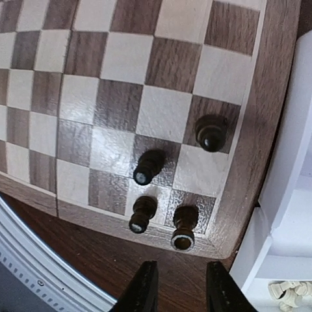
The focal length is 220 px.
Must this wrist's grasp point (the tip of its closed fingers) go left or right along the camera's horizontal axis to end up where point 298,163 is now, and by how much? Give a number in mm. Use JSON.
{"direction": "right", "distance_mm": 69}

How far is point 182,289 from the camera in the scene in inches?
7.91

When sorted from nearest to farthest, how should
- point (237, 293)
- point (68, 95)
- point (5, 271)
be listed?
point (237, 293) → point (68, 95) → point (5, 271)

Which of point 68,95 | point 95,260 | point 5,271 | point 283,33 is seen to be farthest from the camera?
point 5,271

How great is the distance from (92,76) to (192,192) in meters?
0.100

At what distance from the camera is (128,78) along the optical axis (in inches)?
5.08

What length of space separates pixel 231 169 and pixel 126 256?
13.6 centimetres

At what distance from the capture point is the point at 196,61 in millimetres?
119

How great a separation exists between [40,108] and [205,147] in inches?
4.88

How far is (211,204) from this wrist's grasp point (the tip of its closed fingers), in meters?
0.060

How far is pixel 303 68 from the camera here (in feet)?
0.341

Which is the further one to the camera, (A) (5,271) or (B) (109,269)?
(A) (5,271)

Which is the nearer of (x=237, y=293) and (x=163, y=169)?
(x=237, y=293)

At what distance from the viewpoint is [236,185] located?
0.442ft

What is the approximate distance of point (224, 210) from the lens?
141 mm

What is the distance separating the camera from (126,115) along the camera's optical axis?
0.135 meters

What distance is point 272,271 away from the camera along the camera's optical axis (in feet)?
0.482

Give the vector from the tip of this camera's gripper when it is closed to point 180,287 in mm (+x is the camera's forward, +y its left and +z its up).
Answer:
(109, -11, -83)

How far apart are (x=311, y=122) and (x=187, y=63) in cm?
7.9

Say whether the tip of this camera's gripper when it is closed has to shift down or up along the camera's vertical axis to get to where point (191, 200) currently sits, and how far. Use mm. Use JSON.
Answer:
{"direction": "up", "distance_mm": 24}

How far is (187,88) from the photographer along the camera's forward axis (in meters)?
0.124

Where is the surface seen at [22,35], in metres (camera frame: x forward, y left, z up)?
(0.134, 0.107, 0.093)

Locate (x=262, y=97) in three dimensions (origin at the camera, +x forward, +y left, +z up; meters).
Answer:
(0.117, -0.063, 0.035)

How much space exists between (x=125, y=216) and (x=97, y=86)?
9.3 centimetres

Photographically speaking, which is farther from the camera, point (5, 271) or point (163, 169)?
point (5, 271)

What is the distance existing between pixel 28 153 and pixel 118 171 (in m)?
0.081

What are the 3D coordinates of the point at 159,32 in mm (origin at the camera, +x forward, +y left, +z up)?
(118, -1, 73)
